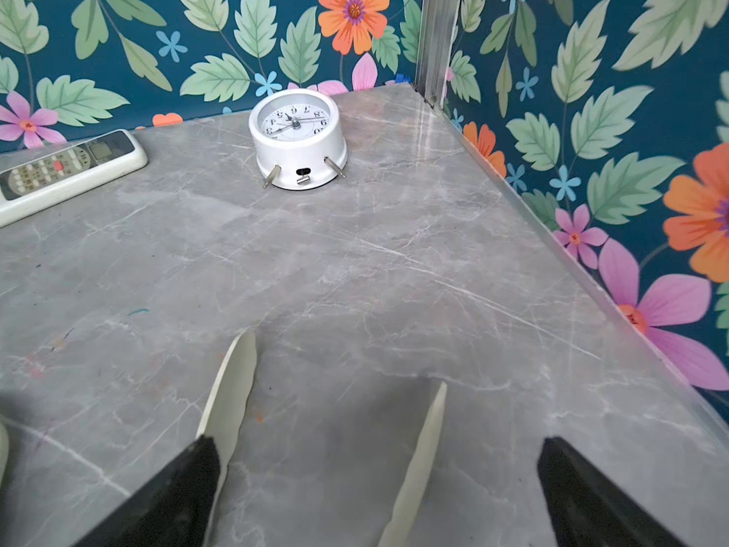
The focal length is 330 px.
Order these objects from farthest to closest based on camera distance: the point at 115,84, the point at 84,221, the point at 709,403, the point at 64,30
the point at 115,84 > the point at 64,30 > the point at 84,221 > the point at 709,403

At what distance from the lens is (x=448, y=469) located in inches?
7.14

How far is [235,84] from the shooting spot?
1.321 feet

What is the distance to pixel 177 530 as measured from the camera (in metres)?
0.084

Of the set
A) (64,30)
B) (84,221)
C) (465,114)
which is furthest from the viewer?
(465,114)

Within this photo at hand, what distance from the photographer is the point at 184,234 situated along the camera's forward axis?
0.927ft

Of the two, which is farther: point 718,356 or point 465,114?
point 465,114

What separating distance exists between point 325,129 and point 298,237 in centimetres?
9.3

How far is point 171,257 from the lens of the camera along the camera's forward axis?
26.8cm

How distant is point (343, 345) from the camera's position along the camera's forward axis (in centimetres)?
22.4

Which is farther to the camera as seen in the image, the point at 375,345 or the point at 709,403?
the point at 709,403

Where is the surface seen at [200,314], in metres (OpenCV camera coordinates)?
(-0.114, 0.026, 0.239)

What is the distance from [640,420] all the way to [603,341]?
1.90 inches

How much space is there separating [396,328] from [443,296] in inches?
1.70

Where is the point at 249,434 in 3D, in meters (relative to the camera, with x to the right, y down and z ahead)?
(-0.065, 0.086, 0.194)

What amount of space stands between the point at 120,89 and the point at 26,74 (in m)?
0.075

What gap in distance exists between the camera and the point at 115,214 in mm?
296

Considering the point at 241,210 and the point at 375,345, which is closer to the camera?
the point at 375,345

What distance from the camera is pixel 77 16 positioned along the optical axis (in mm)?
320

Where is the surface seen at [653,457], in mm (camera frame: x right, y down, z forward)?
(162, 97, 182)

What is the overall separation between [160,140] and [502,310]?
0.373m

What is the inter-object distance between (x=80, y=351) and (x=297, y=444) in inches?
6.19

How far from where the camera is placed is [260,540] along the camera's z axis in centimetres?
16.7
